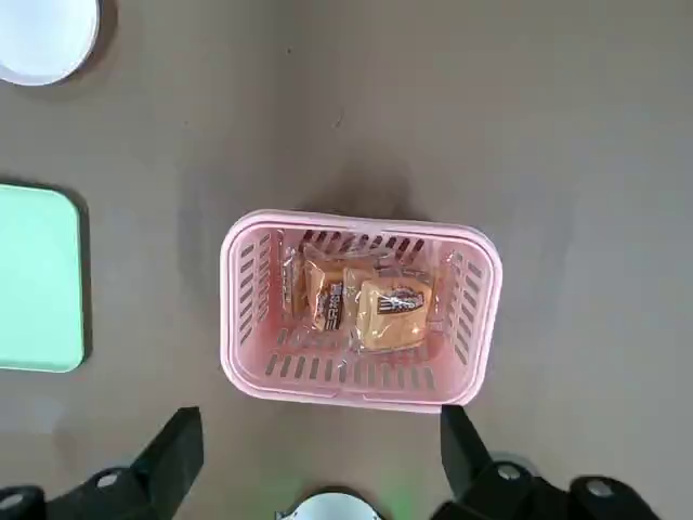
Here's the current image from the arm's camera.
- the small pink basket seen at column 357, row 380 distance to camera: 46.5 centimeters
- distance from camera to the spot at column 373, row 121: 51.3 centimeters
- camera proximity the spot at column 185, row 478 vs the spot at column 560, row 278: The spot at column 185, row 478
